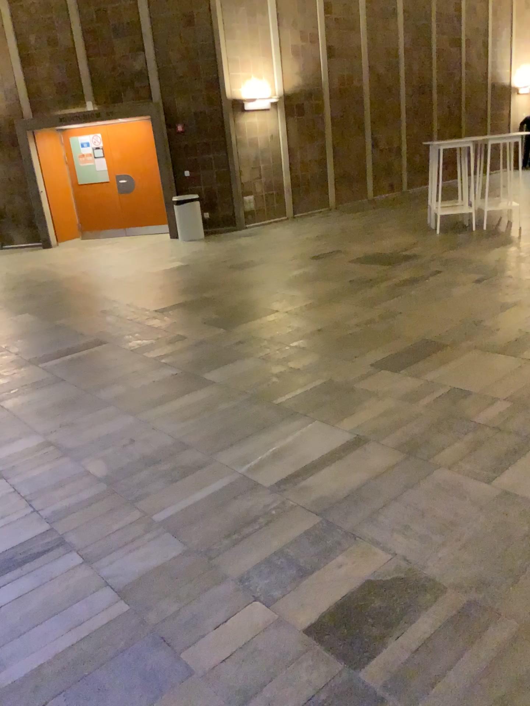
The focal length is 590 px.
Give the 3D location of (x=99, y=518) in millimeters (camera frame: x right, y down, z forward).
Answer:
(-672, 709, 2396)

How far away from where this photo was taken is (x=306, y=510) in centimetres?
231

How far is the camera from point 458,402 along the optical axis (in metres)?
3.05

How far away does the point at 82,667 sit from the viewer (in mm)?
1688

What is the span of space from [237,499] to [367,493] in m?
0.53

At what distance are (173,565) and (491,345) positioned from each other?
102 inches

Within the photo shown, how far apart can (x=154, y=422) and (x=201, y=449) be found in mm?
466

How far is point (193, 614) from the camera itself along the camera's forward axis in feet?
6.02

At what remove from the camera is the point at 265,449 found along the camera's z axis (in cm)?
280

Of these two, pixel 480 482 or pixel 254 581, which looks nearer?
pixel 254 581

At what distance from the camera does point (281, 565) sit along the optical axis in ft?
6.63

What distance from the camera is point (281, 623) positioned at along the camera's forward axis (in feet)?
5.79

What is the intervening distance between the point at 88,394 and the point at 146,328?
52.3 inches

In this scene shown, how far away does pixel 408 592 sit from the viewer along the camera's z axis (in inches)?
72.3

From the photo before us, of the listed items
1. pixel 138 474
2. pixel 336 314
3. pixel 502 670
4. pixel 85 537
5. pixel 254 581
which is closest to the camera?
pixel 502 670

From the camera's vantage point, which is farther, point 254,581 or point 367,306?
point 367,306

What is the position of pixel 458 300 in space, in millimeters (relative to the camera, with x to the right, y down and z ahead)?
(1561, -359, 4707)

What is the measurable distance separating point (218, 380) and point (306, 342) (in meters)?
0.83

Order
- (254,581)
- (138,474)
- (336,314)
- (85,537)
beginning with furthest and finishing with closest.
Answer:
(336,314), (138,474), (85,537), (254,581)

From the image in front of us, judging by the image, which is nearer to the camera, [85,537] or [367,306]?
[85,537]

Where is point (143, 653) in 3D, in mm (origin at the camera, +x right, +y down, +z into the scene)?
(-350, 899, 1707)

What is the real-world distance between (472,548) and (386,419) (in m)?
1.03

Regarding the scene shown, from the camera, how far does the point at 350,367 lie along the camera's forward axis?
369cm
